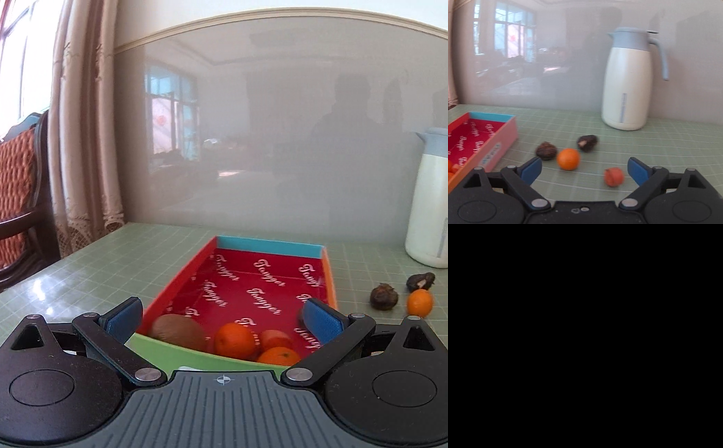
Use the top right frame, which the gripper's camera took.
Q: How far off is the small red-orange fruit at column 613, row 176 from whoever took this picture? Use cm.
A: Close to 20.0 cm.
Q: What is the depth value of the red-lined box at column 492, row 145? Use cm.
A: I'd estimate 22.6 cm.
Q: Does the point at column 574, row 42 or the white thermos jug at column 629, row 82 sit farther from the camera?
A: the point at column 574, row 42
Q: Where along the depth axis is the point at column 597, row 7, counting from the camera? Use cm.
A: Roughly 38.6 cm.
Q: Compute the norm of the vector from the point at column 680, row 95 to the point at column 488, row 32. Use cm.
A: Close to 74.3 cm.
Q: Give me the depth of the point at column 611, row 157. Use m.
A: It's about 0.280 m away.
